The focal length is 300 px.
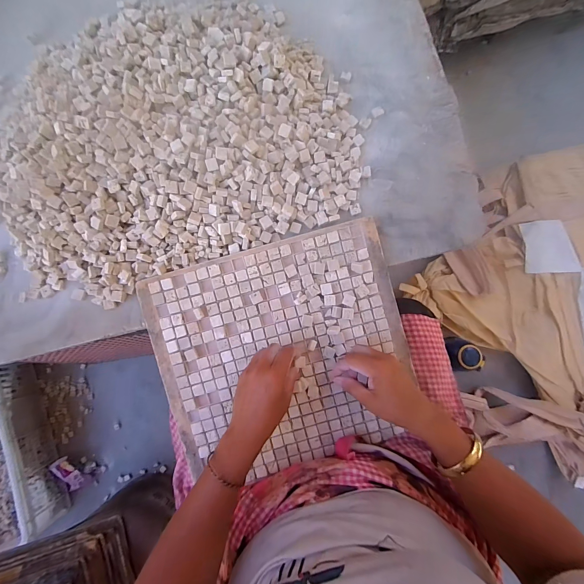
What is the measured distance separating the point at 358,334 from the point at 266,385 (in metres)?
0.154

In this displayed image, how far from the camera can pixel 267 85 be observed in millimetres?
423

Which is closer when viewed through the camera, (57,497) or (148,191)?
(148,191)

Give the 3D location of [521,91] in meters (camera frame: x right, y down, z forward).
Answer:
(0.734, -0.643, 0.947)

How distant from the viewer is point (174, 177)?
411 millimetres

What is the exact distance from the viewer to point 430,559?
9.59 inches

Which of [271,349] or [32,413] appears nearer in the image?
[271,349]

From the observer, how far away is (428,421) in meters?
0.331

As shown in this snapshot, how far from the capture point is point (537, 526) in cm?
31.1

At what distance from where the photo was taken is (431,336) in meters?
0.465

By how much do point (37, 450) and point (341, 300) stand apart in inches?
38.31

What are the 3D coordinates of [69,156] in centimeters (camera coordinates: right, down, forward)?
(-31.0, -18.8, 41.1)

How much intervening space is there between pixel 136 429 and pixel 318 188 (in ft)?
2.876

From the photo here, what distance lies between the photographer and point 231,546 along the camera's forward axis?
0.361 metres

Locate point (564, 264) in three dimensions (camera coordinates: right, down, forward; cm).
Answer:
(80.6, -8.1, 87.7)

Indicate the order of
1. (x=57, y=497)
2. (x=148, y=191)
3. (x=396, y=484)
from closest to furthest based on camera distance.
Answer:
(x=396, y=484) < (x=148, y=191) < (x=57, y=497)

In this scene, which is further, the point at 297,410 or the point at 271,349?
the point at 297,410

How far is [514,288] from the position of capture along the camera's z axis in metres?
0.868

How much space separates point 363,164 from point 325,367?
1.013ft

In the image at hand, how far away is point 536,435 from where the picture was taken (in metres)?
0.824

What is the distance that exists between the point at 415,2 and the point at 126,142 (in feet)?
1.685

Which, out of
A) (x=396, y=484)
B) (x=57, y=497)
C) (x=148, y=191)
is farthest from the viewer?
(x=57, y=497)

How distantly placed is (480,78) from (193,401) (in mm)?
1260
